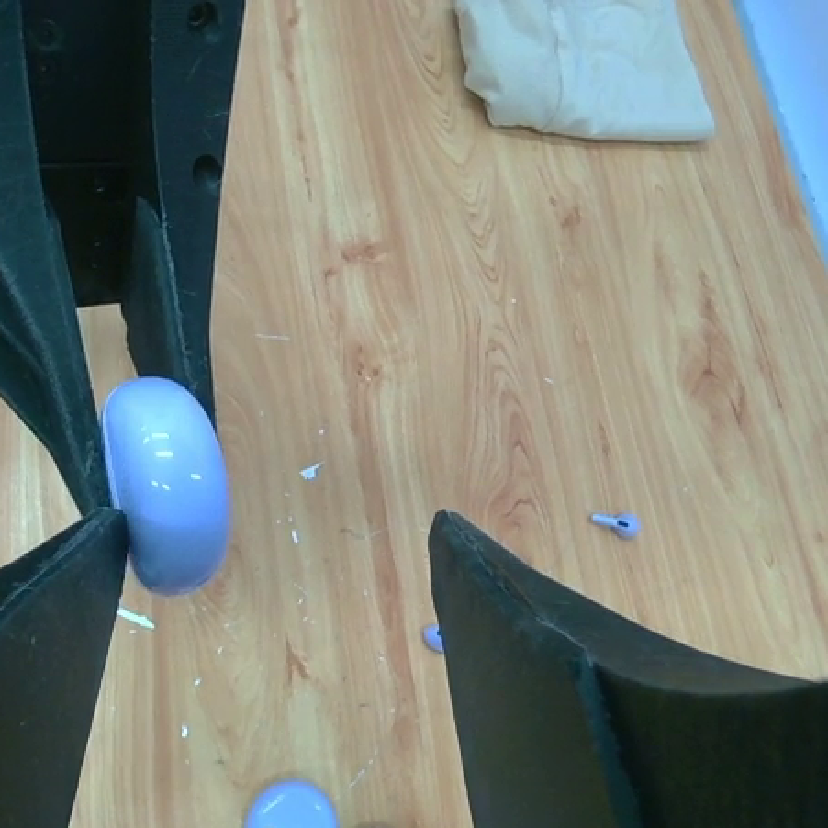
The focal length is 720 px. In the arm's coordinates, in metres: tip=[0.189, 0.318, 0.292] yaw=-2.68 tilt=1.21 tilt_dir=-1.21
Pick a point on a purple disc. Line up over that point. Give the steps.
Purple disc: at (290, 825)
Where the gripper would land: (174, 627)
Offset right in the image ≈ 0.064 m
Offset up in the image ≈ -0.100 m
Image right, in the arm's axes = (cos(yaw), sin(yaw)) = (cos(-2.68), sin(-2.68)) = (-0.895, -0.445)
Image up, in the arm's axes = (-sin(yaw), cos(yaw)) = (0.445, -0.895)
Move = offset right × image right + offset up × image up = 0.064 × (-0.895, -0.445) + (-0.100) × (0.445, -0.895) = (-0.102, 0.061) m
Goal = tip + move = (0.189, 0.318) + (-0.102, 0.061) = (0.087, 0.379) m
Distance to move = √((-0.102)² + 0.061²) = 0.119 m
Already lined up (within 0.02 m)? 0.119 ≥ 0.02, so no
